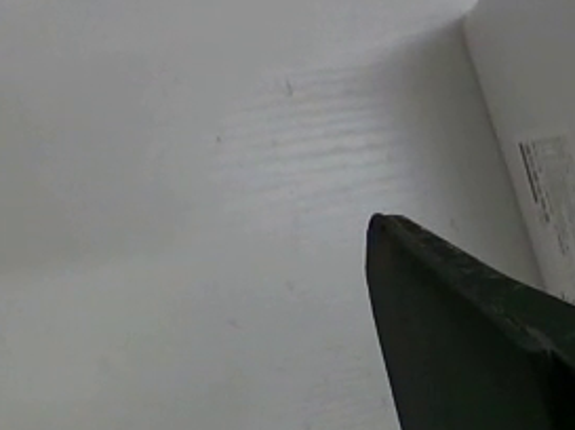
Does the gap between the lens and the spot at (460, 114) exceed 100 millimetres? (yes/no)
yes
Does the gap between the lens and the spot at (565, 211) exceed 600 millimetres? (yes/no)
no
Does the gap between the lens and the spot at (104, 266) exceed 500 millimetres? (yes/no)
no
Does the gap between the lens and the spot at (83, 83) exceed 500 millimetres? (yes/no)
no
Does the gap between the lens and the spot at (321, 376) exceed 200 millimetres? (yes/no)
yes
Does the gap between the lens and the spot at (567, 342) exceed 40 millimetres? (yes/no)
yes
